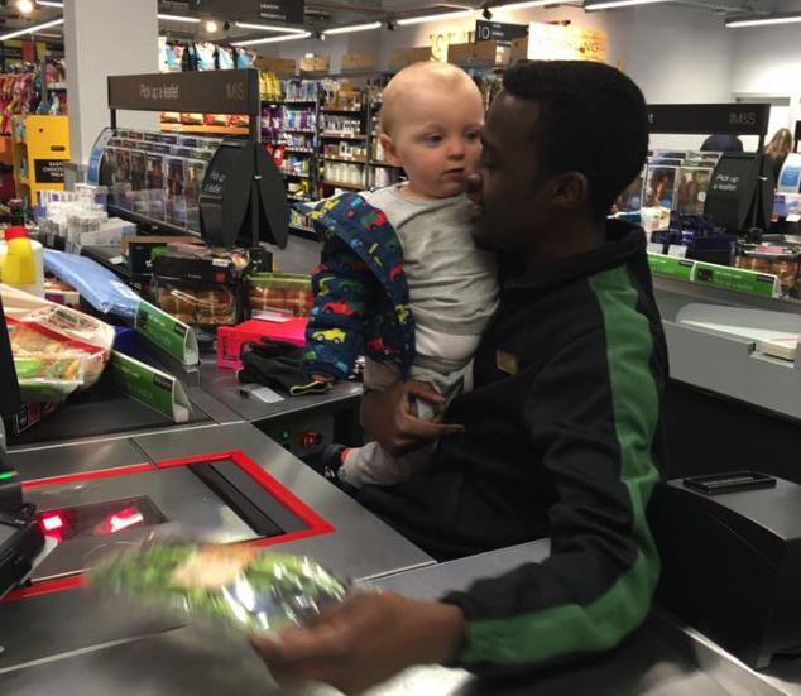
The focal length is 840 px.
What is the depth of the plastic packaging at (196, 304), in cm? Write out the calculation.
Opposite edges: (154, 299), (239, 308)
Real size ≈ 26.5 cm
Apparent size = √((239 − 154)² + (308 − 299)²) = 85 px
Distance = focal length × real size ÷ apparent size = 840 × 26.5 ÷ 85 = 261.9 cm
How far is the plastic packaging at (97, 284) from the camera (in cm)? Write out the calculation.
Opposite edges: (45, 248), (132, 319)
Real size ≈ 34.8 cm
Apparent size = √((132 − 45)² + (319 − 248)²) = 112 px
Distance = focal length × real size ÷ apparent size = 840 × 34.8 ÷ 112 = 261.0 cm
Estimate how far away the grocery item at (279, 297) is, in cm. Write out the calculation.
Opposite edges: (247, 291), (312, 296)
Real size ≈ 20.7 cm
Apparent size = √((312 − 247)² + (296 − 291)²) = 65 px
Distance = focal length × real size ÷ apparent size = 840 × 20.7 ÷ 65 = 267.5 cm
